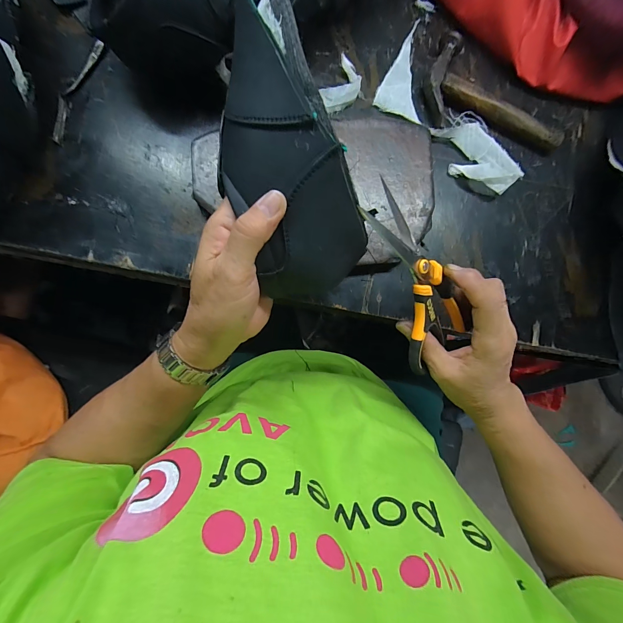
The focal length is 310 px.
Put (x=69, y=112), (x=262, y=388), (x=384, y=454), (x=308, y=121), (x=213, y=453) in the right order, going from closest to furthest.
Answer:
(x=308, y=121), (x=213, y=453), (x=384, y=454), (x=262, y=388), (x=69, y=112)

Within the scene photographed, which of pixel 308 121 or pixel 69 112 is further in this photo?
pixel 69 112

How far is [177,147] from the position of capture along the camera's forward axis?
13.84 inches

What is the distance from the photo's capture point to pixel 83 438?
0.258m

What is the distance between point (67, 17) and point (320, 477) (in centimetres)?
54.1

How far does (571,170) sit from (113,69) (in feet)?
1.886

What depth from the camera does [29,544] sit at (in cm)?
17.2

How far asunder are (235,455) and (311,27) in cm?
48.4

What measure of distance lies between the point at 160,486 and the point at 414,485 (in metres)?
0.169

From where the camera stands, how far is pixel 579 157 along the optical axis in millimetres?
412

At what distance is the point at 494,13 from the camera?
37.1 centimetres

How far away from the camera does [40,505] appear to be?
20.7 cm

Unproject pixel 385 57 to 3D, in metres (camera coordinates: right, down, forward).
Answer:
(0.093, -0.320, 0.391)

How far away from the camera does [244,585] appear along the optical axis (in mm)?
147

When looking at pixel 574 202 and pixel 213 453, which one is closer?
pixel 213 453

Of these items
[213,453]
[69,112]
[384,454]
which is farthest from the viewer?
[69,112]

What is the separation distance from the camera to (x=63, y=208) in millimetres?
334

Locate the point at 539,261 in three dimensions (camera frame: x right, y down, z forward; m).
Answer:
(0.290, -0.064, 0.395)

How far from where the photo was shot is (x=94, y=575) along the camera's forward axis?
14.3cm

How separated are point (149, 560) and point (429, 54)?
0.563 meters

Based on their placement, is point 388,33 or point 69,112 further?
point 388,33

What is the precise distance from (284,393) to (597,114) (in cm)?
54.8

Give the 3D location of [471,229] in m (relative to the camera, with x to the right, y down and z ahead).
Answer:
(0.199, -0.103, 0.387)
